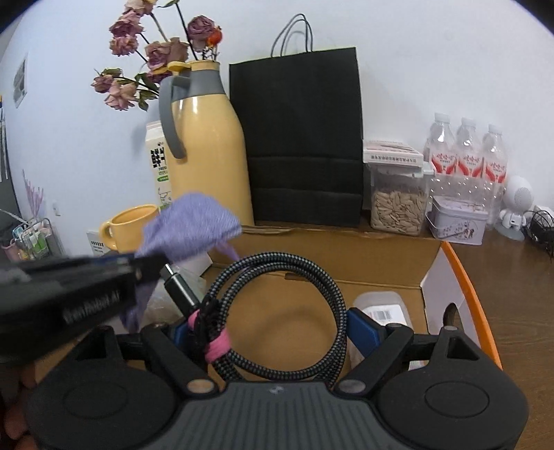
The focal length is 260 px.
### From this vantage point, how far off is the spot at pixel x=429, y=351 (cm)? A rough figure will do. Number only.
8

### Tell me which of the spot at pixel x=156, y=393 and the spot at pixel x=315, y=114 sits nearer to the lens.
spot at pixel x=156, y=393

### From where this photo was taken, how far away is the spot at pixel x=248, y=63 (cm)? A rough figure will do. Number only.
40

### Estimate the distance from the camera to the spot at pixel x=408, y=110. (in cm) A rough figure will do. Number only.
42

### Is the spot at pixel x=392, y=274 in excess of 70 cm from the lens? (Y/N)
N.

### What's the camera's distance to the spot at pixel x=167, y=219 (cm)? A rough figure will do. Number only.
19

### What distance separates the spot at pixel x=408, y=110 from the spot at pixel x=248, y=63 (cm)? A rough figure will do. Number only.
33

